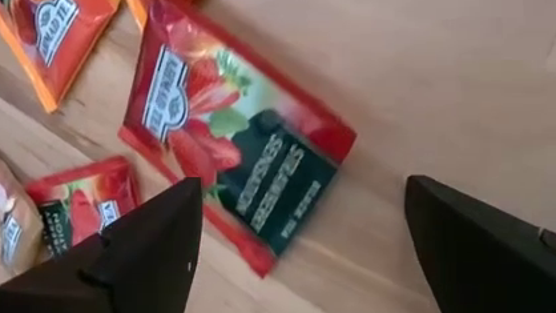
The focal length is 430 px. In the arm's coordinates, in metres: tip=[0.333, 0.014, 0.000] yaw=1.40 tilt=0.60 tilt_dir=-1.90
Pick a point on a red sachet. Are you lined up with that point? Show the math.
Red sachet: at (237, 151)
Going straight down, the gripper lands at: (334, 177)
Gap right in the image ≈ -0.031 m
Gap up in the image ≈ 0.003 m
Image right, in the arm's axes = (cos(yaw), sin(yaw)) = (cos(1.40), sin(1.40)) = (0.170, 0.985)
Image up, in the arm's axes = (-sin(yaw), cos(yaw)) = (-0.985, 0.170)
Move = gap right × image right + gap up × image up = -0.031 × (0.170, 0.985) + 0.003 × (-0.985, 0.170) = (-0.008, -0.030) m
Goal = tip + move = (0.333, 0.014) + (-0.008, -0.030) = (0.325, -0.016) m
Length of the move = √((-0.008)² + (-0.030)²) = 0.031 m
Lined up (within 0.02 m)? 0.031 ≥ 0.02, so no
